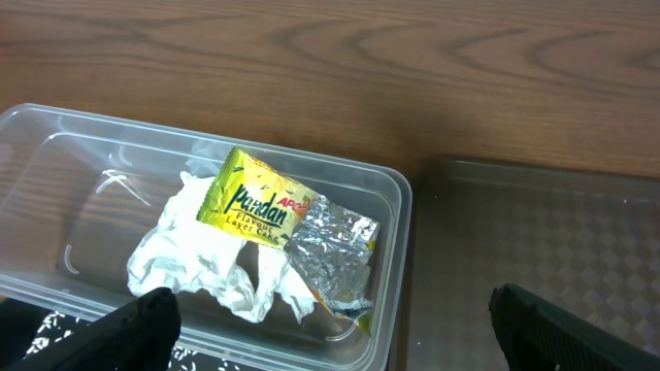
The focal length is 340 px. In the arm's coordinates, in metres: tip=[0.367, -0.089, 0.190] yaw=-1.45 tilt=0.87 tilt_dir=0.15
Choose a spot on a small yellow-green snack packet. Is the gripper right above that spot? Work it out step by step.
Small yellow-green snack packet: at (255, 205)
Going straight down, the gripper lands at: (339, 323)
Offset right in the image ≈ -0.059 m
Offset up in the image ≈ 0.076 m
Image right, in the arm's axes = (cos(yaw), sin(yaw)) = (cos(-1.45), sin(-1.45)) = (0.121, -0.993)
Image up, in the arm's axes = (-sin(yaw), cos(yaw)) = (0.993, 0.121)
Move = offset right × image right + offset up × image up = -0.059 × (0.121, -0.993) + 0.076 × (0.993, 0.121) = (0.068, 0.068) m
Goal = tip + move = (0.367, -0.089) + (0.068, 0.068) = (0.435, -0.021) m
Distance to move = √(0.068² + 0.068²) = 0.096 m
Lined up (within 0.02 m)? 0.096 ≥ 0.02, so no
